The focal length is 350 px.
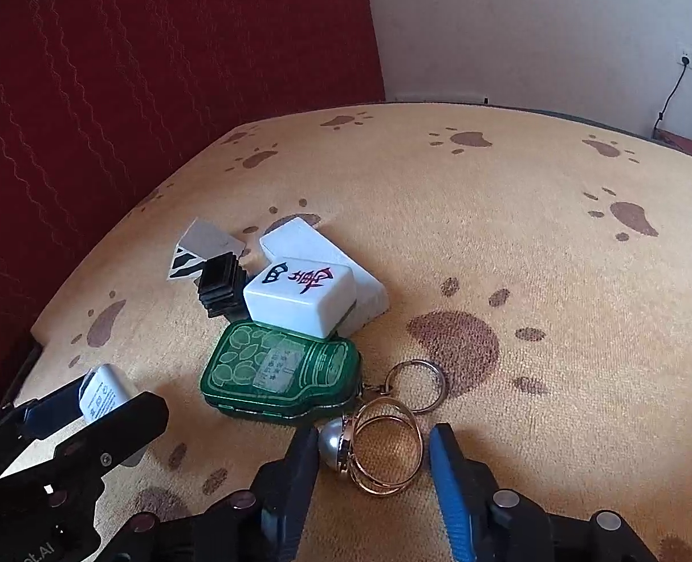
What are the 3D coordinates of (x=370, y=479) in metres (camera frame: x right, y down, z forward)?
(0.008, 0.069, 0.109)

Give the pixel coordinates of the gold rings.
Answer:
[389, 447]

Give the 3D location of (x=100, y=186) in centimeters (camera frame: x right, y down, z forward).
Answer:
(-29.8, -12.9, 34.3)

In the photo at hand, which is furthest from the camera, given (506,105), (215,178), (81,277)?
(506,105)

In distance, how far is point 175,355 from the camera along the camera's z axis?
0.178 metres

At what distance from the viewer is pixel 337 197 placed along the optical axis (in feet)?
0.846

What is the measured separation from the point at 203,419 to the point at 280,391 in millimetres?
51

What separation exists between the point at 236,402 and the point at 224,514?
6.3 centimetres

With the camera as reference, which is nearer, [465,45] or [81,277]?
[81,277]

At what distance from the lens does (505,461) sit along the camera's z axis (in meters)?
0.104

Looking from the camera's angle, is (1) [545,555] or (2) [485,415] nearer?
(1) [545,555]

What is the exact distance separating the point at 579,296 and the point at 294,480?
0.510ft

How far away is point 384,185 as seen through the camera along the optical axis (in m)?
0.257

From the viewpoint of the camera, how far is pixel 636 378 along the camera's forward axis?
11.1cm

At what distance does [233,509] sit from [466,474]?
0.062 meters

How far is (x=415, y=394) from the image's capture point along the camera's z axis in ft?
0.436

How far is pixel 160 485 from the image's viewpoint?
123 mm

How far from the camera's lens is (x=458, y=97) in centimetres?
135.5
